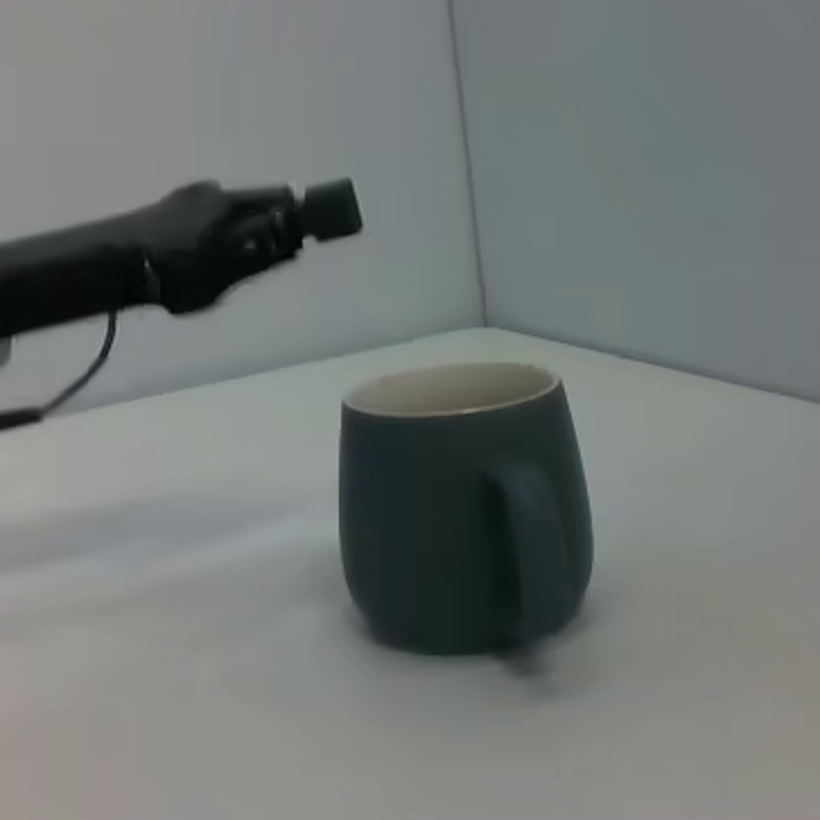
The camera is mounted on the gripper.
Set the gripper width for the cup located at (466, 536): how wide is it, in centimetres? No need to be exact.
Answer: 9 centimetres
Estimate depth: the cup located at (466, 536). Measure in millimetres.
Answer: 475 millimetres
